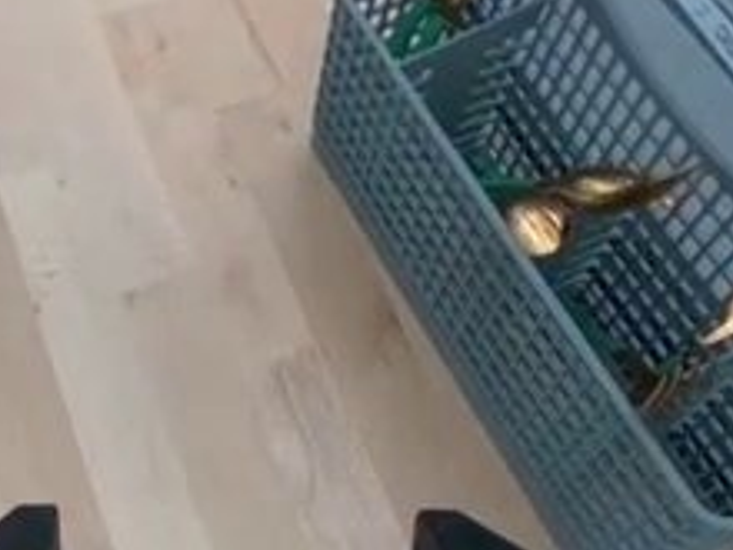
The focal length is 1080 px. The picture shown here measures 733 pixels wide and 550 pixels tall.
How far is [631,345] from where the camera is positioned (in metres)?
0.567

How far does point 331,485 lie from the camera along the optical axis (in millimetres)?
558

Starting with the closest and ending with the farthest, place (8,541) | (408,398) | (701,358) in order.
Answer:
(8,541) < (701,358) < (408,398)

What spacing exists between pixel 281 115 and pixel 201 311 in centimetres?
14.5

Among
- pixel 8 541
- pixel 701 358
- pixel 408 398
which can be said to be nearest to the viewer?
pixel 8 541

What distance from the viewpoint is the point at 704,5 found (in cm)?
47.6

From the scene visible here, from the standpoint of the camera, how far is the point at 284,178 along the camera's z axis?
648 millimetres

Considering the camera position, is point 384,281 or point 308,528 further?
point 384,281

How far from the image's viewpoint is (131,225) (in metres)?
0.615

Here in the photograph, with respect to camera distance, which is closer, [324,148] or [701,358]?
[701,358]

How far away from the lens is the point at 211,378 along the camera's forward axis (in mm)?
576

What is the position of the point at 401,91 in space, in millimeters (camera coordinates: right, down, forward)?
(13, -85, 529)

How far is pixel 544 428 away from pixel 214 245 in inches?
8.33

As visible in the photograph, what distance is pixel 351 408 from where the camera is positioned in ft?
1.908

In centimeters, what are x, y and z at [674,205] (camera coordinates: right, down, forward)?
(13.2, -3.0, 52.1)

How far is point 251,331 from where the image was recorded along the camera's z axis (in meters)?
0.594

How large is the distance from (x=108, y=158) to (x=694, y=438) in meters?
0.353

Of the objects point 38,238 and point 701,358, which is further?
point 38,238

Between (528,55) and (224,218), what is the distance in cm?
18.4

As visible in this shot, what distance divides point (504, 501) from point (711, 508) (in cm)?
9.9

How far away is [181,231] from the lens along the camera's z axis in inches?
24.33

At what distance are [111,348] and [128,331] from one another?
0.044 feet

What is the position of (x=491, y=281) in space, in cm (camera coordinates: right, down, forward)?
(5.4, 0.4, 51.7)
